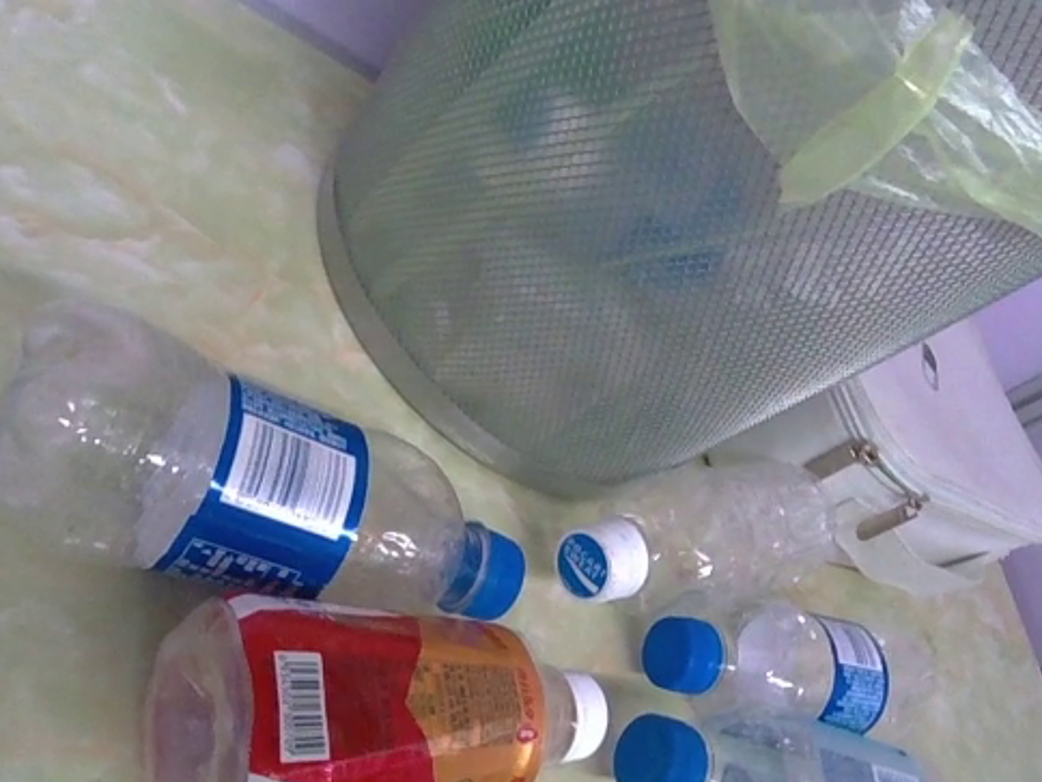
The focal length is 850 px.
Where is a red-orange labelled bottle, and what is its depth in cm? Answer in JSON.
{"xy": [358, 722], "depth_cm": 19.7}
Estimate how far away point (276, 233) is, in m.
0.331
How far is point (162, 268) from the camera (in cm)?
28.9
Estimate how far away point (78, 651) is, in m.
0.220
